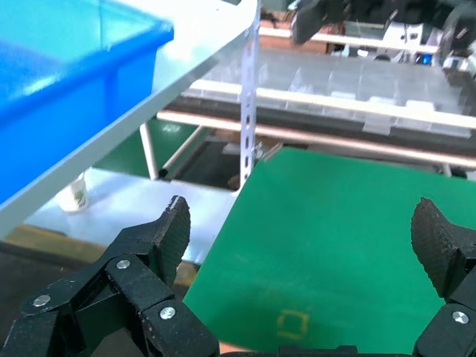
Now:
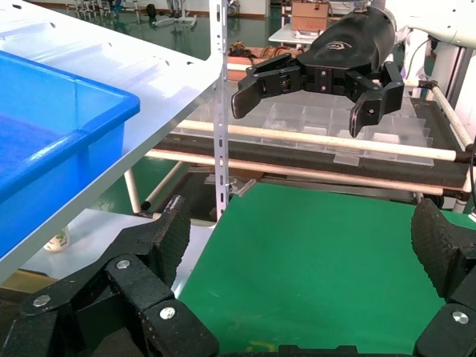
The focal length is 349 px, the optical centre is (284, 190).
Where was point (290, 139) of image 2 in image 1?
[317, 105]
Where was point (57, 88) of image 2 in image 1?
[78, 12]
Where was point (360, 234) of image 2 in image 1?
[394, 203]
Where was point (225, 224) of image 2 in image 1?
[249, 190]
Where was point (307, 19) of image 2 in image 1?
out of view
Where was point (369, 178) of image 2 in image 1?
[400, 148]
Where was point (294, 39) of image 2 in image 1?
hidden
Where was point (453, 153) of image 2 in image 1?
out of view
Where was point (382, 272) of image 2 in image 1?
hidden
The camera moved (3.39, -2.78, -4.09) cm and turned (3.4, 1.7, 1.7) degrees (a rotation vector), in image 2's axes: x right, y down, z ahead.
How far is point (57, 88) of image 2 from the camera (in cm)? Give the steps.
Match in image 1: (78, 12)
Lens distortion: small
Corrected for the turn = (78, 12) rotated by (-3.4, -1.7, -1.7) degrees = (65, 41)
Shift in y = 41 - 88 = -47 px
Pixels from centre = 41 - 190 = -149 px
Depth = (focal length * move down - pixels from centre * move ahead) / shift = (349 * (-2.78) - (-149) * (-4.09)) / (-47) = (-970.22 - 609.41) / (-47) = -1579.63 / (-47) = 33.6 cm
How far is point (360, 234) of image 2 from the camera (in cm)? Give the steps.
Match in image 1: (394, 203)
Lens distortion: small
Corrected for the turn = (394, 203) rotated by (-3.4, -1.7, -1.7) degrees = (384, 220)
Shift in x = 384 - 360 = 24 px
Pixels from centre = 384 - 284 = 100 px
Depth = (focal length * move right - pixels from centre * move ahead) / shift = (349 * 3.39 - 100 * (-4.09)) / 24 = (1183.11 - (-409)) / 24 = 1592.11 / 24 = 66.3 cm
